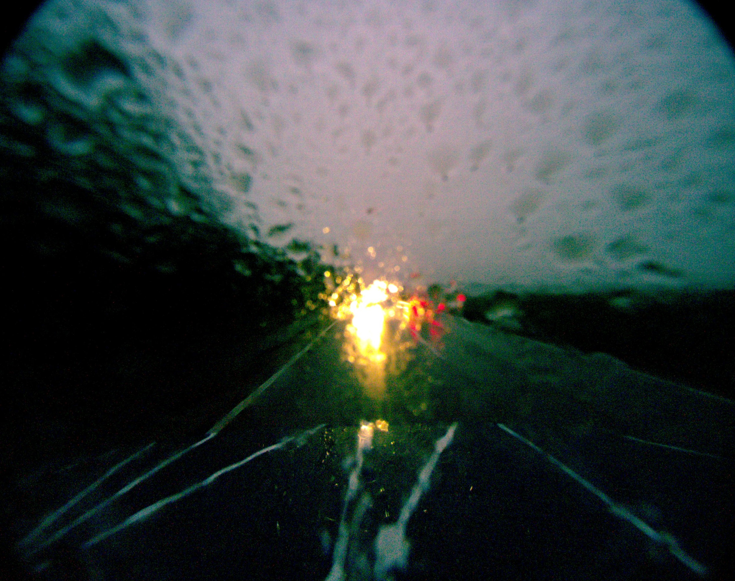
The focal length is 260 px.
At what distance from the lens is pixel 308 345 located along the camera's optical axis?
8.34m

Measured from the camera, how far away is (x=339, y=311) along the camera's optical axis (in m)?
23.6

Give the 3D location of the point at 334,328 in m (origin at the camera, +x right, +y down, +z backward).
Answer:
(-1.57, 1.61, -11.69)

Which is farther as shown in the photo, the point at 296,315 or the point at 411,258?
the point at 296,315

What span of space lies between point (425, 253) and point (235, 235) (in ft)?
37.8

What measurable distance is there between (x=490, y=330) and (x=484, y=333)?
177 cm

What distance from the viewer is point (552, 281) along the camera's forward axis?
6.98 feet

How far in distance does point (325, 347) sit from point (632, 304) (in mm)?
51211

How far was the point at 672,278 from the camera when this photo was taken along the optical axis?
5.76 feet

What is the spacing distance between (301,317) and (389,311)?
690cm

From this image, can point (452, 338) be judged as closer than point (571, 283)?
No

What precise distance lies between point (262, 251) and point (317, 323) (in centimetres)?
948

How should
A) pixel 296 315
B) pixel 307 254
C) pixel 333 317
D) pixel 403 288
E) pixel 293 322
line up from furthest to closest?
pixel 307 254, pixel 296 315, pixel 333 317, pixel 293 322, pixel 403 288

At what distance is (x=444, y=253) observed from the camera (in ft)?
8.50

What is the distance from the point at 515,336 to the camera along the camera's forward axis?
1058 cm

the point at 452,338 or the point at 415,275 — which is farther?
the point at 452,338

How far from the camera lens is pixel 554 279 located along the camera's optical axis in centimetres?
237

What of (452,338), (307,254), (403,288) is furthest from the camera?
(307,254)

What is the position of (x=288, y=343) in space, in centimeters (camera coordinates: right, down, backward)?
(-292, 182, -931)

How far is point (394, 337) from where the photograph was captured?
30.4ft

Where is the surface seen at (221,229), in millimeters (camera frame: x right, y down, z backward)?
(-6404, -2753, -11225)

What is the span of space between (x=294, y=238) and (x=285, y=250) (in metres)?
1.88

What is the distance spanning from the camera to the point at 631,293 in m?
1.60
